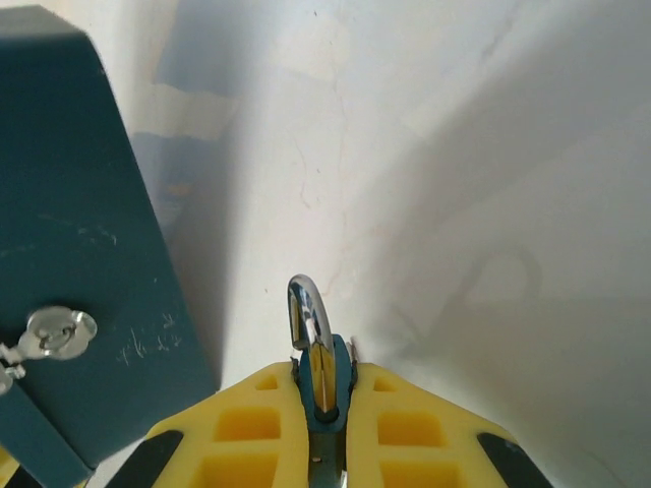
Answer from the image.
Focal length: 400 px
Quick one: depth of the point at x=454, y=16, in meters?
About 0.089 m.
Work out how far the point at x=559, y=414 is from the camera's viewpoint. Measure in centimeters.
About 7.8 cm.
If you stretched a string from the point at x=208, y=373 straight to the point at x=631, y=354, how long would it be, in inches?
About 6.4 in.
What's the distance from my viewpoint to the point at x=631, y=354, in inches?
About 2.7 in.
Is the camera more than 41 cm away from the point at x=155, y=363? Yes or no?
No.
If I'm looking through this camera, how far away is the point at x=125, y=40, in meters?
About 0.281 m.
